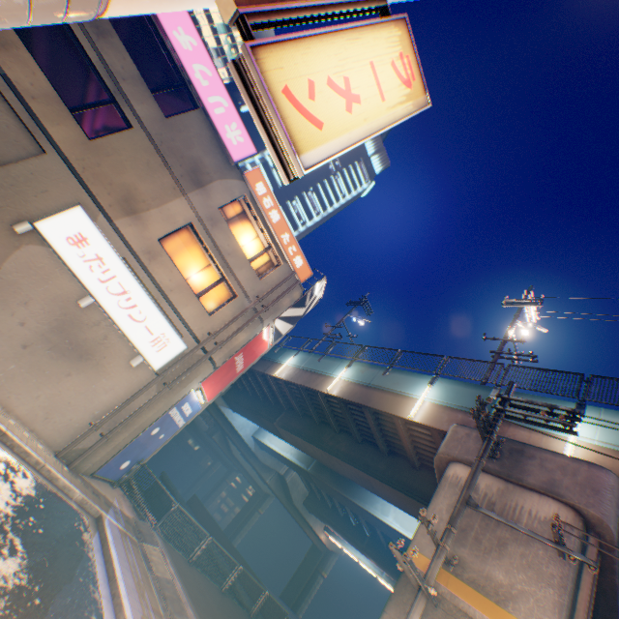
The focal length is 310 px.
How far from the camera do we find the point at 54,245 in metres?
9.90

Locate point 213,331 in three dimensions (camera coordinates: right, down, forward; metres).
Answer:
(-4.20, 0.95, 13.50)

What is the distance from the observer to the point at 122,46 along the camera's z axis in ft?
36.8

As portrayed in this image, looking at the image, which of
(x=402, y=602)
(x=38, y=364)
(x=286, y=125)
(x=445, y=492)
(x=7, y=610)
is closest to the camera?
(x=286, y=125)

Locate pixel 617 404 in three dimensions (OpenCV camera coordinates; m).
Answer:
(9.43, 2.92, 9.48)

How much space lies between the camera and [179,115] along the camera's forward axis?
12500mm

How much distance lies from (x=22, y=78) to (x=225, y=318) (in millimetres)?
10065

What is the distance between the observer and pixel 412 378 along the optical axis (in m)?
14.5

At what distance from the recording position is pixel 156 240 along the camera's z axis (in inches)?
473

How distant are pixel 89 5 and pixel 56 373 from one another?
11.0 metres

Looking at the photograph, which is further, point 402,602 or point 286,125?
point 402,602

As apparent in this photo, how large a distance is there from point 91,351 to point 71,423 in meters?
2.42

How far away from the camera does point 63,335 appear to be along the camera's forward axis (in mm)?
10242

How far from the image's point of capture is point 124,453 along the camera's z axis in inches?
471

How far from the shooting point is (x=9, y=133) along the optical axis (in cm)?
957

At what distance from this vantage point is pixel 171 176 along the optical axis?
486 inches

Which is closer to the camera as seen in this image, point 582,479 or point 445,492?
point 582,479

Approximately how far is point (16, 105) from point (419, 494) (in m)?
20.2

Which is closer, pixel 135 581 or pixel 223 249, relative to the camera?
pixel 135 581

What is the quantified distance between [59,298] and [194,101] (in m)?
9.46

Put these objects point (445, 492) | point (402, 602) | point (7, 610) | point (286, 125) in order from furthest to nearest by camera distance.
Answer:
point (445, 492), point (402, 602), point (7, 610), point (286, 125)

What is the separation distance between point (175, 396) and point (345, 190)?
54.2 m

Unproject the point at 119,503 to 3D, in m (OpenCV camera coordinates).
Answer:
(-7.17, 7.32, 11.68)
